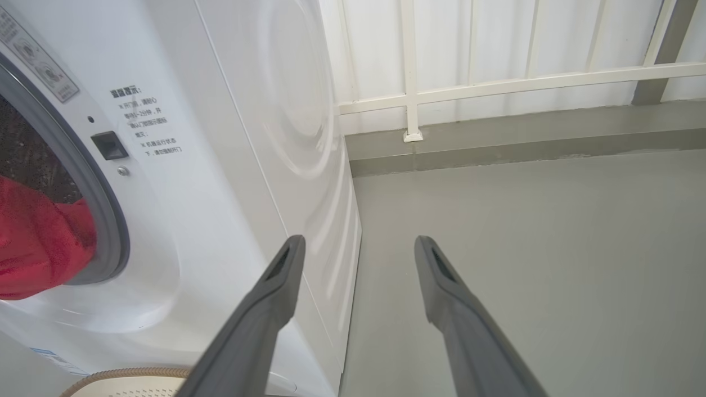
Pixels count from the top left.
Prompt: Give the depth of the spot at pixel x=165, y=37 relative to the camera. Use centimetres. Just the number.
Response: 16.9

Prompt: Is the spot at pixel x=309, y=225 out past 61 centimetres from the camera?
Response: no

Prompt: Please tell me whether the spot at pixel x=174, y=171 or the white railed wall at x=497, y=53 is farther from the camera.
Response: white railed wall at x=497, y=53

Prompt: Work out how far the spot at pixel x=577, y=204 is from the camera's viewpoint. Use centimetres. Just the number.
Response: 79.0

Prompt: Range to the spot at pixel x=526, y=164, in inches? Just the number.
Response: 40.2

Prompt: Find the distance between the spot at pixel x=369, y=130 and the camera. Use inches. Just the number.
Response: 51.9

